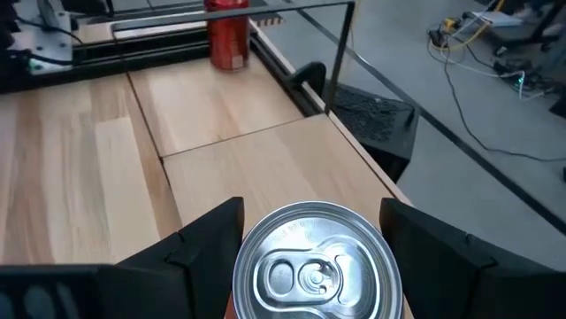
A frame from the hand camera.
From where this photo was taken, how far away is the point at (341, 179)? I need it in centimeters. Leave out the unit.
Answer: 29.3
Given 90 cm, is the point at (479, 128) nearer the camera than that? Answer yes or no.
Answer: No
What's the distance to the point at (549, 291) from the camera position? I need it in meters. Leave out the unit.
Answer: 0.045
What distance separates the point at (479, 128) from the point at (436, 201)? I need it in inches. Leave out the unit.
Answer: 28.9
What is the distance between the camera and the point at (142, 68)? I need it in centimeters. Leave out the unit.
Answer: 46.1
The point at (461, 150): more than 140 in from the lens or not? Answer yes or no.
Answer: No
